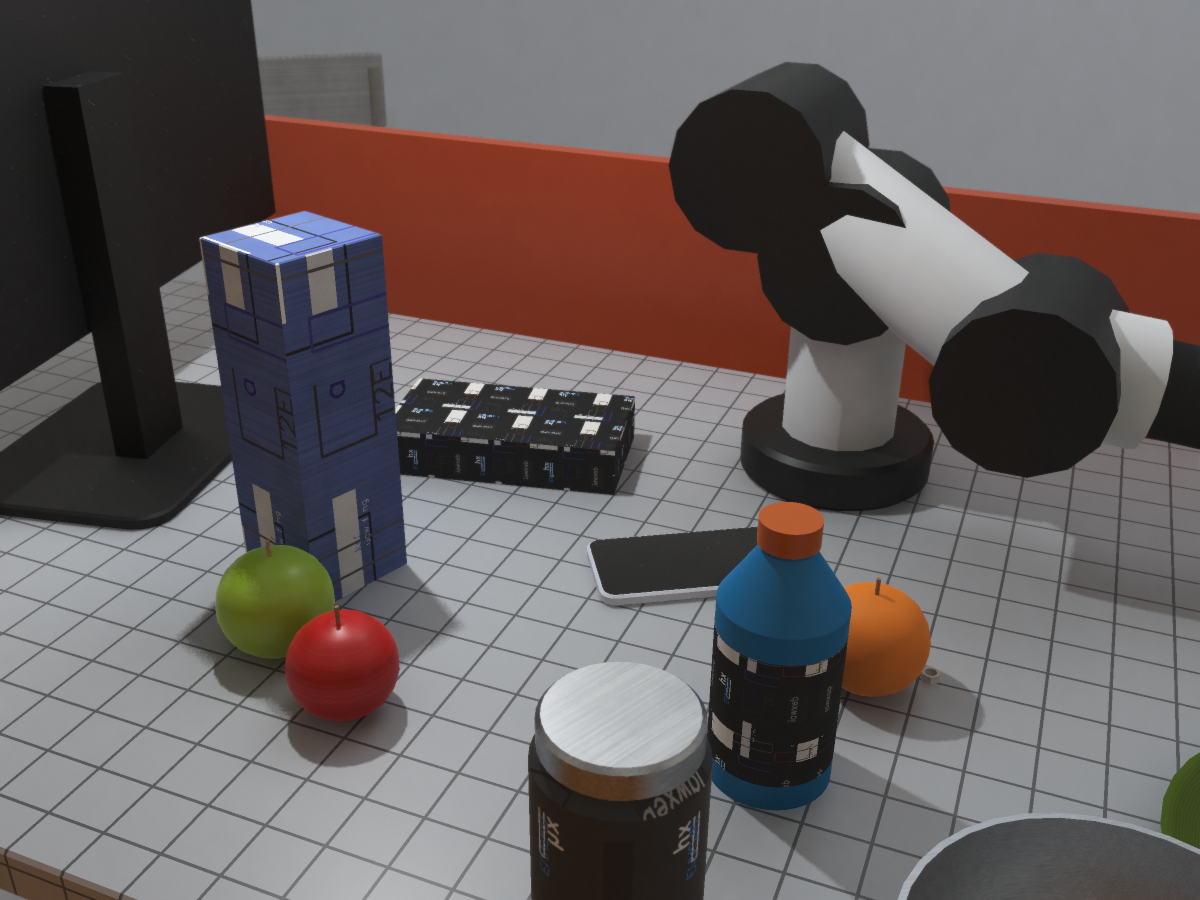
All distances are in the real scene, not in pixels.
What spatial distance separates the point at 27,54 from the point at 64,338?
0.19 m

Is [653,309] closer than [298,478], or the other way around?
[298,478]

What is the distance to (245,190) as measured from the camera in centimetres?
106.3

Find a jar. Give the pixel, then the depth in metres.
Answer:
[619,787], 0.407 metres

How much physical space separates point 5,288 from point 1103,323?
2.225 feet

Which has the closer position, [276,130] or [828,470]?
[828,470]

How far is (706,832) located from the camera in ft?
1.46

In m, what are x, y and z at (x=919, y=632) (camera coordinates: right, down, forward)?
(0.172, 0.098, 0.645)

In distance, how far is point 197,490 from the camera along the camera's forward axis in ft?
2.83

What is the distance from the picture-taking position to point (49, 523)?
2.720 ft

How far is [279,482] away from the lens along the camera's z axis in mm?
712

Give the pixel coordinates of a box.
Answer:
(515, 435)

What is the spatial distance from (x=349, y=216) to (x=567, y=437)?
52.4cm

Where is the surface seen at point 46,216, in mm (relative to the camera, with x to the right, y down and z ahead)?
(-367, -155, 793)

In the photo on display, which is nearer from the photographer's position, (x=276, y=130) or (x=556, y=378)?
(x=556, y=378)

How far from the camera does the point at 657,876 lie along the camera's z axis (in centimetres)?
42.6

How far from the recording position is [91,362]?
1.08 meters

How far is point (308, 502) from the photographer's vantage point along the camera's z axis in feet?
2.31

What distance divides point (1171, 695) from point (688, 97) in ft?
10.25
